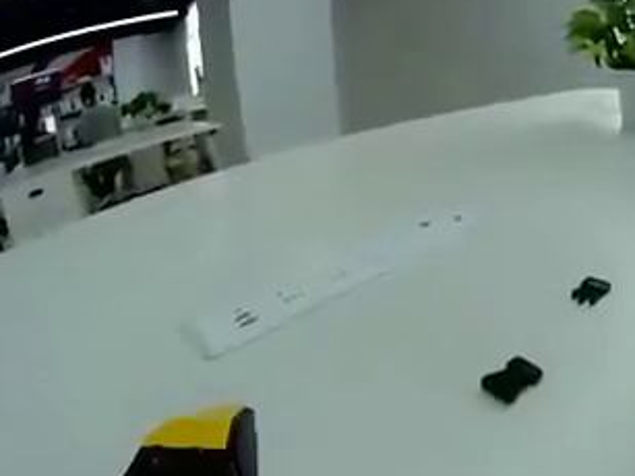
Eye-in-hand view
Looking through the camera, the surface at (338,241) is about 17.2 in away.
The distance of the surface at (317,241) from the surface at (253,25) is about 82.1 in.
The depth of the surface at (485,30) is 88.8 in.
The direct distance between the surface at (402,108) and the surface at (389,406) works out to 118.5 in.
